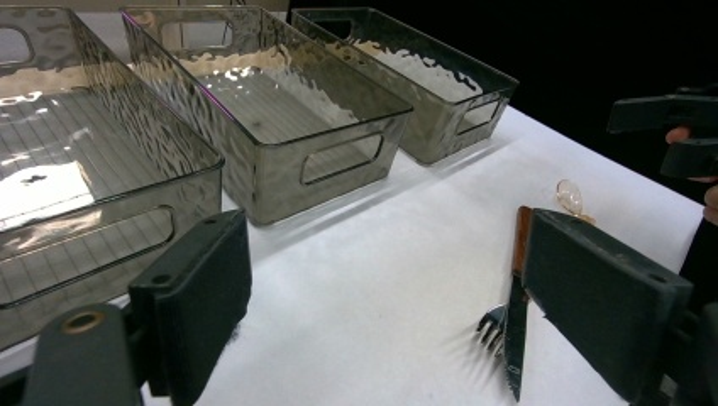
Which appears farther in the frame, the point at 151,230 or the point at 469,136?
the point at 469,136

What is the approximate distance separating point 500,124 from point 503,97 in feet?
0.328

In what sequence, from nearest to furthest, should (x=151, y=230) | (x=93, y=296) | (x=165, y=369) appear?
(x=165, y=369)
(x=93, y=296)
(x=151, y=230)

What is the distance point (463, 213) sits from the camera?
349 millimetres

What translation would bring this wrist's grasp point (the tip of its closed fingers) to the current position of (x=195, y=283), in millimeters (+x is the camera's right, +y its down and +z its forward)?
(-39, 7, -47)

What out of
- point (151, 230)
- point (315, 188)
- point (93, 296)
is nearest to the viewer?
point (93, 296)

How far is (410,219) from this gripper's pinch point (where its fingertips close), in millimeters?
216

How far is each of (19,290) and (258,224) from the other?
0.140m

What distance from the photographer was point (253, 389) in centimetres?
19.5

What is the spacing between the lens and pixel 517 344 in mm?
245

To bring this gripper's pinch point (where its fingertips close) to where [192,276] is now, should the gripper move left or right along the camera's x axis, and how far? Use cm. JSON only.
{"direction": "left", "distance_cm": 4.0}

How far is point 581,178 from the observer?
455 mm

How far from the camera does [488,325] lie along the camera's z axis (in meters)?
0.257

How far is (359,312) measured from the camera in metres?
0.245

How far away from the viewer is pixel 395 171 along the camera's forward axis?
1.240ft

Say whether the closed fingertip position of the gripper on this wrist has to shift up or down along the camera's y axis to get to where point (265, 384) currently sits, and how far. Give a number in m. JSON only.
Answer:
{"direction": "down", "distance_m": 0.091}

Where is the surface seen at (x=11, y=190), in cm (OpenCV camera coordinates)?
(-24.2, -0.9, 25.4)

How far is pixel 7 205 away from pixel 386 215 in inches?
10.69

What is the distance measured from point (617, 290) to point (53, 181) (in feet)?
1.114

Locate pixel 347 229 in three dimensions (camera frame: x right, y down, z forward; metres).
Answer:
(-0.009, 0.021, 0.302)

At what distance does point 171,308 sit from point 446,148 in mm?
367

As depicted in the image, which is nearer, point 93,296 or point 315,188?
point 93,296

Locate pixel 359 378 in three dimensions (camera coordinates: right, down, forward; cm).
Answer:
(0.0, 10.1, 21.2)

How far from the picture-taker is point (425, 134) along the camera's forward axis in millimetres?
380

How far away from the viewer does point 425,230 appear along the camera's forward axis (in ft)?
1.049

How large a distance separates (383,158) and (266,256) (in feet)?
0.451

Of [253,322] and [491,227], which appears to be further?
[491,227]
